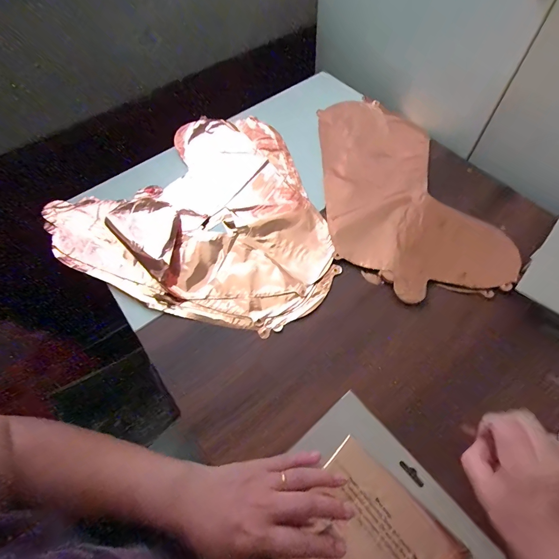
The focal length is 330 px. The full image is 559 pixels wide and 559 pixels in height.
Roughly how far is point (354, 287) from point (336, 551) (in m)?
0.276

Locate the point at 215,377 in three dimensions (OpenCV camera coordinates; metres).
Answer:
(-0.078, 0.118, 0.398)

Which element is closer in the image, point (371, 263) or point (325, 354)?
point (325, 354)

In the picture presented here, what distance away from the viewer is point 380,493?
0.326 metres

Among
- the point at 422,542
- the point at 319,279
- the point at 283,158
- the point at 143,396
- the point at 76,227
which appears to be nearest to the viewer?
the point at 422,542

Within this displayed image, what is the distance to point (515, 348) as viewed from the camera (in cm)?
38.7

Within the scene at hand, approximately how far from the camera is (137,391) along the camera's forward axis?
381 millimetres

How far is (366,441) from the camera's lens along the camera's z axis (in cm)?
34.7

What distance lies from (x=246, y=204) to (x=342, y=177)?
164 mm

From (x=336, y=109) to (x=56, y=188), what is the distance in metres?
0.503

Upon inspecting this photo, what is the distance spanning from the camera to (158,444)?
1.175 ft

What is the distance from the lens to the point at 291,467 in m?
0.315

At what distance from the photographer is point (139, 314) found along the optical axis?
16.81 inches

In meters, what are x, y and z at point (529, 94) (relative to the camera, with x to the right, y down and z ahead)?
(0.352, -0.260, 0.464)

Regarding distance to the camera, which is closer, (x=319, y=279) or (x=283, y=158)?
(x=319, y=279)

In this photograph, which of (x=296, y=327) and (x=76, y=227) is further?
(x=76, y=227)

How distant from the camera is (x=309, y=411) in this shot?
37.3 cm

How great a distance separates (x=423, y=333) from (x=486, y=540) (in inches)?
7.93

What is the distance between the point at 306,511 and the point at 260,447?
0.083 meters

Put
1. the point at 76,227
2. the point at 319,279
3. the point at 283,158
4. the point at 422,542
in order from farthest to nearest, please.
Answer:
the point at 283,158, the point at 76,227, the point at 319,279, the point at 422,542

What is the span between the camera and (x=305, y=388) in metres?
0.385

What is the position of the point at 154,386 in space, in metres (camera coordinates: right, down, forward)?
(-0.147, 0.126, 0.387)

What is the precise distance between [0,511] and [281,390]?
259 millimetres
